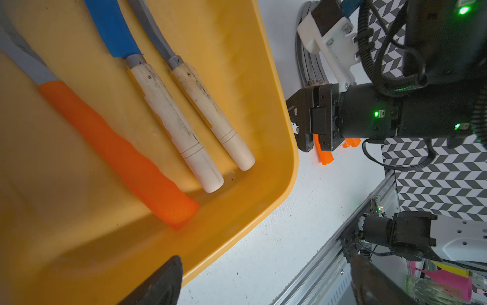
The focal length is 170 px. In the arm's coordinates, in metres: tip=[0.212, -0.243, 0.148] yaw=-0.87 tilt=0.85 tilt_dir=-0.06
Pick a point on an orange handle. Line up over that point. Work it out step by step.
Orange handle: pixel (158, 192)
Where the gripper would land: (192, 221)
Offset right in the image ≈ -0.034 m
Offset up in the image ≈ 0.028 m
Image right, in the arm's axes = (cos(yaw), sin(yaw)) = (cos(-0.87), sin(-0.87)) = (0.645, -0.764)
Image up, in the arm's axes = (-sin(yaw), cos(yaw)) = (0.764, 0.645)
Move = offset right × image right + offset up × image up = -0.034 × (0.645, -0.764) + 0.028 × (0.764, 0.645) = (-0.001, 0.044) m
Goal = tip + move = (0.212, -0.243) + (-0.001, 0.044) = (0.211, -0.199) m
Length of the move = √((-0.001)² + 0.044²) = 0.044 m
Lined up already (within 0.02 m)? 0.044 ≥ 0.02, so no
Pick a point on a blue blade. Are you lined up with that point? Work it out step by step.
Blue blade: pixel (105, 12)
Where the gripper would land: (192, 221)
Offset right in the image ≈ -0.079 m
Offset up in the image ≈ 0.170 m
Image right, in the arm's axes = (cos(yaw), sin(yaw)) = (cos(-0.87), sin(-0.87)) = (0.645, -0.764)
Image up, in the arm's axes = (-sin(yaw), cos(yaw)) = (0.764, 0.645)
Move = offset right × image right + offset up × image up = -0.079 × (0.645, -0.764) + 0.170 × (0.764, 0.645) = (0.079, 0.170) m
Goal = tip + move = (0.212, -0.243) + (0.079, 0.170) = (0.291, -0.073) m
Length of the move = √(0.079² + 0.170²) = 0.187 m
Lined up (within 0.02 m)? 0.187 ≥ 0.02, so no
